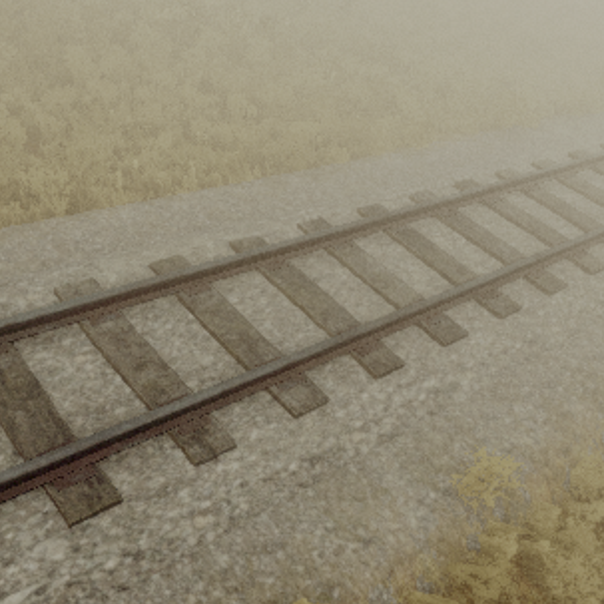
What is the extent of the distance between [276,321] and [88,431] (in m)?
2.39

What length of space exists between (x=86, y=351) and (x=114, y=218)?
2.58 metres

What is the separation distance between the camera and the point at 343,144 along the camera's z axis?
1152 cm

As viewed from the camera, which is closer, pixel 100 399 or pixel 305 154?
pixel 100 399

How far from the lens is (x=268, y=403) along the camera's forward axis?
18.8 feet

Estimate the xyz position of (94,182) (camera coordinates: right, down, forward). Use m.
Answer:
(-2.75, -1.50, 8.57)

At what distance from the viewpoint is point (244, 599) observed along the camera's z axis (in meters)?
4.32

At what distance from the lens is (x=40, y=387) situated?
5173mm

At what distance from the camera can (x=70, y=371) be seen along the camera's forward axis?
5.47 meters

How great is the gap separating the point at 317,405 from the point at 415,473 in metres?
1.07

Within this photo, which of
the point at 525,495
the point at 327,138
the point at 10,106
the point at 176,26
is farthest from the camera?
the point at 176,26

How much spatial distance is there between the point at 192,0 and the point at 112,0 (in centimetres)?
170

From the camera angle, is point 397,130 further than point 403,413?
Yes

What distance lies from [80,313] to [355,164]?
5877 millimetres

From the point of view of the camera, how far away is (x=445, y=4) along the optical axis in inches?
824

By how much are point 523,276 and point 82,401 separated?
5.79 m

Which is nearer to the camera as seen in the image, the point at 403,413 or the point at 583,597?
the point at 583,597

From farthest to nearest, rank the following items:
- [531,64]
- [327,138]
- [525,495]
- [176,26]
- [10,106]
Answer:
[531,64]
[176,26]
[327,138]
[10,106]
[525,495]

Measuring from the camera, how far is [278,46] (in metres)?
13.7

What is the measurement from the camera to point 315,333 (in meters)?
6.69

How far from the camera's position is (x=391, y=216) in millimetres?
8611

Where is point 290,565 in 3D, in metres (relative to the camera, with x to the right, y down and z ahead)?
(-0.10, 2.02, 4.62)

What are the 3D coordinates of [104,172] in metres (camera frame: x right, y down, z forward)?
(-2.63, -1.63, 8.60)
